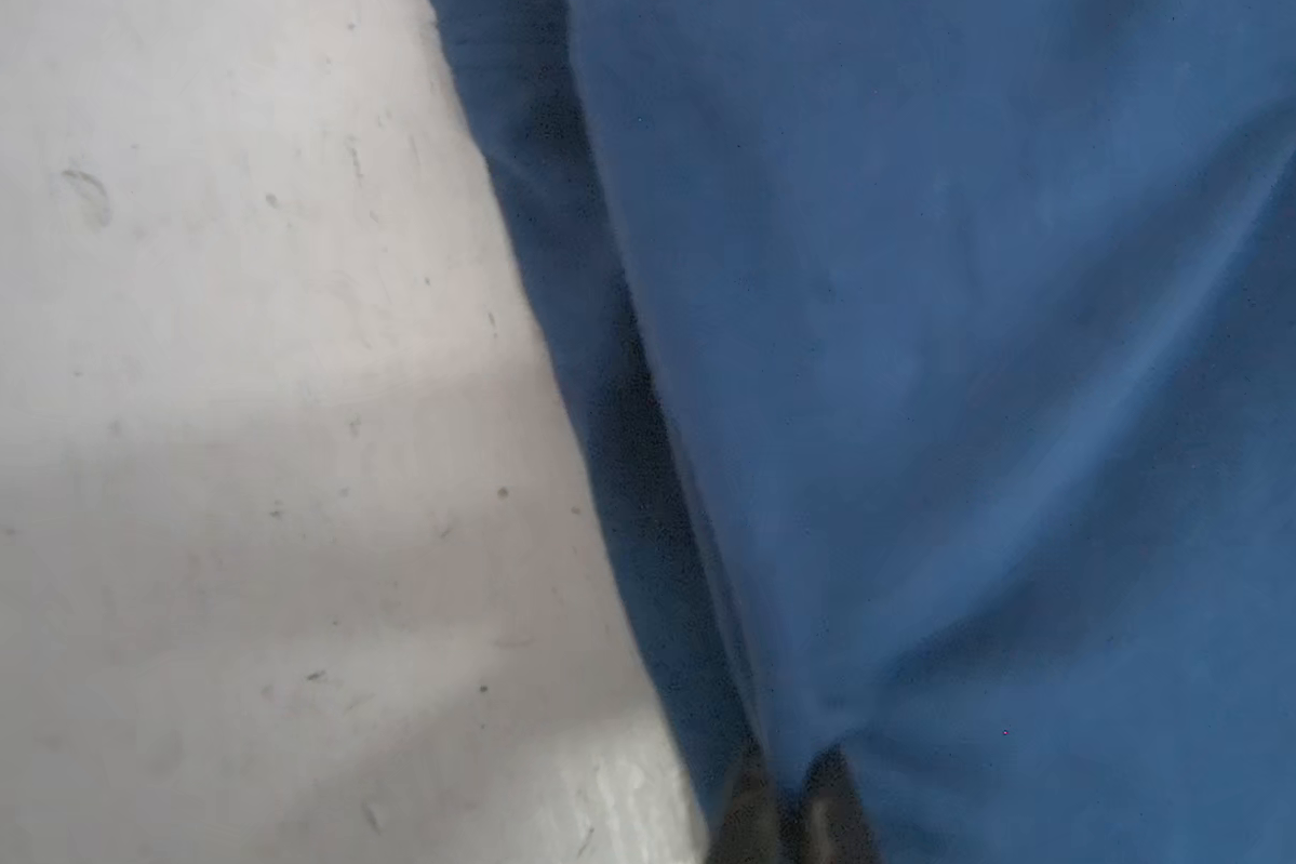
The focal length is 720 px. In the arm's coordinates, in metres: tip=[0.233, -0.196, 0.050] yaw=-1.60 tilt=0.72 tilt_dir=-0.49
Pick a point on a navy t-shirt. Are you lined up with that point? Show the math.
Navy t-shirt: pixel (1055, 265)
Where the gripper would land if lowered vertically: (703, 708)
Gap right in the picture ≈ 0.054 m
Gap up in the picture ≈ 0.064 m
Picture right, in the arm's axes = (cos(yaw), sin(yaw)) = (cos(-1.60), sin(-1.60)) = (-0.029, -1.000)
Picture up, in the arm's axes = (-sin(yaw), cos(yaw)) = (1.000, -0.029)
Move = gap right * picture right + gap up * picture up = 0.054 * (-0.029, -1.000) + 0.064 * (1.000, -0.029) = (0.062, -0.056) m
New position = tip + move = (0.233, -0.196) + (0.062, -0.056) = (0.295, -0.252) m
Distance to move = sqrt(0.062^2 + (-0.056)^2) = 0.084 m
Lined up (within 0.02 m)? 0.084 >= 0.02, so no
